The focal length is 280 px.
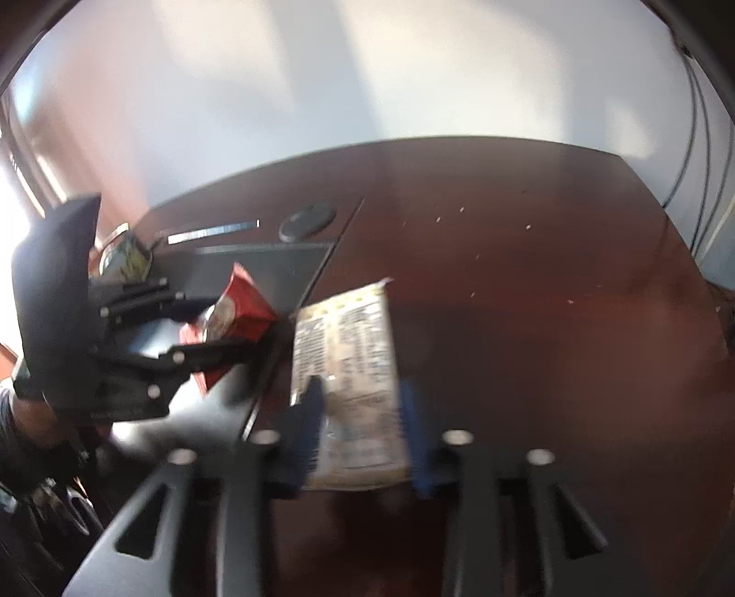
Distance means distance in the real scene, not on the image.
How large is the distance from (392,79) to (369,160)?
0.504ft

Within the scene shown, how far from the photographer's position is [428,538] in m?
0.12

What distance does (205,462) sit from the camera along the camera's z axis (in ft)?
0.22

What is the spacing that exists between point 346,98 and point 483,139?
24.6cm

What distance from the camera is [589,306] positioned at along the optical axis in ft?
0.56

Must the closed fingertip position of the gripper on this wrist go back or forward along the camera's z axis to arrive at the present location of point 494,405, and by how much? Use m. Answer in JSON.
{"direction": "forward", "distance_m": 0.027}

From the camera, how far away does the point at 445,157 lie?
14.87 inches

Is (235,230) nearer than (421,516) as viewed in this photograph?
No

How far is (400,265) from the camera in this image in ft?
0.83

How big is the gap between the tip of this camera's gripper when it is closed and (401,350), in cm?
7.6

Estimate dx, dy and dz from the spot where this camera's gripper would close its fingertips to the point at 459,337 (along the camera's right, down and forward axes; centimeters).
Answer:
(6.9, -1.8, 6.4)

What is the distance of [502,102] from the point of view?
28.3 cm

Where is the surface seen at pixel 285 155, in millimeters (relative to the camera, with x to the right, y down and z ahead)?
(-152, -318, 489)

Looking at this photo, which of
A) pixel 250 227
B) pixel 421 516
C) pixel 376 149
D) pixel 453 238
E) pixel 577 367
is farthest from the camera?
pixel 376 149

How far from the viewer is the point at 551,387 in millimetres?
149

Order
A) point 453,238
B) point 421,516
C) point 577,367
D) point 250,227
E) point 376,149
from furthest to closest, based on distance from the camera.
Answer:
point 376,149 > point 250,227 > point 453,238 > point 577,367 > point 421,516

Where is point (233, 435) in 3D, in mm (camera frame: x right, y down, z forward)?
(-99, 95, 187)

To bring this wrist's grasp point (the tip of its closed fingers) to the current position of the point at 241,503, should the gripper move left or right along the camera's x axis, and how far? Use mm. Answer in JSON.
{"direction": "left", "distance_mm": 29}

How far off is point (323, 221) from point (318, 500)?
0.30m

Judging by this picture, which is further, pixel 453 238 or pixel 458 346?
pixel 453 238

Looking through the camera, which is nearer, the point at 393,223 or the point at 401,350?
the point at 401,350

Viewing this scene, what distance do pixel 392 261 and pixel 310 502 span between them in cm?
21.2

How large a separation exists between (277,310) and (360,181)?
9.72 inches

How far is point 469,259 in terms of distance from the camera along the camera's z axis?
0.24 meters

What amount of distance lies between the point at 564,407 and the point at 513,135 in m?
0.39

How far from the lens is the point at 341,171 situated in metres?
0.43

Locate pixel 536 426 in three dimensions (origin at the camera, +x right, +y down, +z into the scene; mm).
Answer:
(108, 70, 138)
